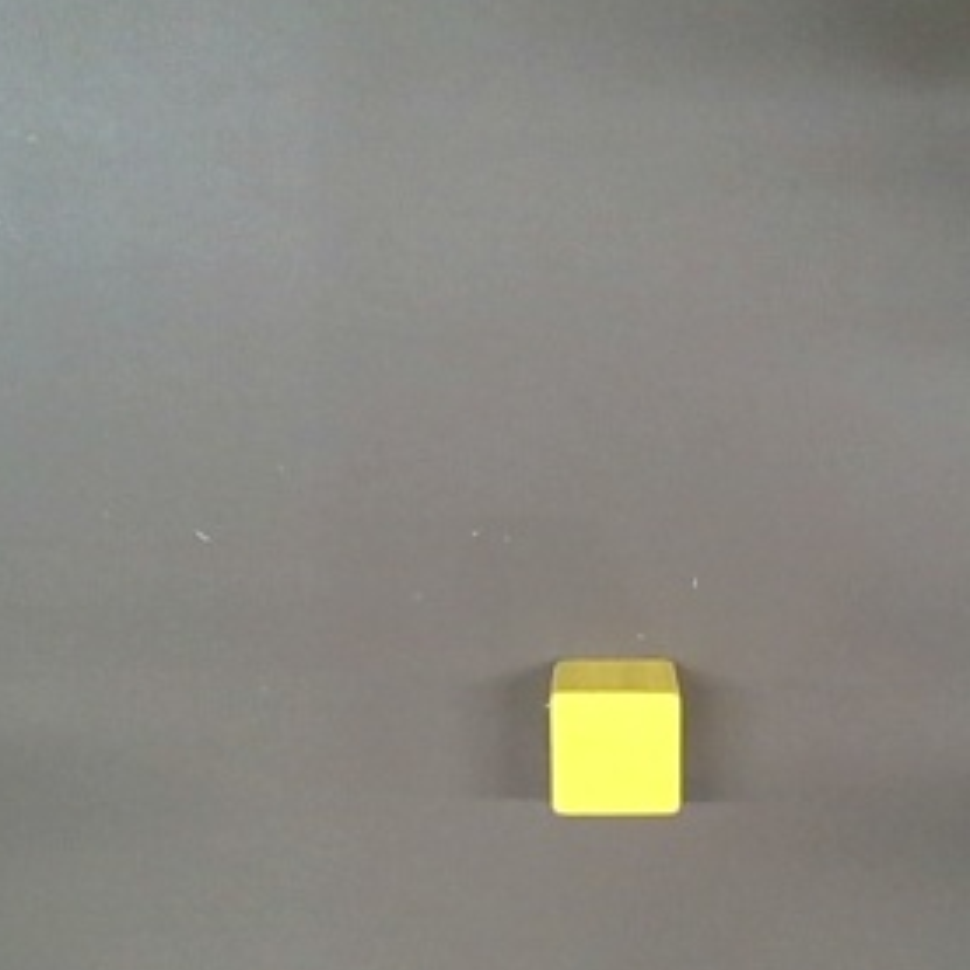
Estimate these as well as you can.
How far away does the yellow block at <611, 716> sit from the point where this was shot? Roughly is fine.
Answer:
Roughly 51 cm.
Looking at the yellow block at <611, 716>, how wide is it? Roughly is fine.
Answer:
Approximately 5 cm.
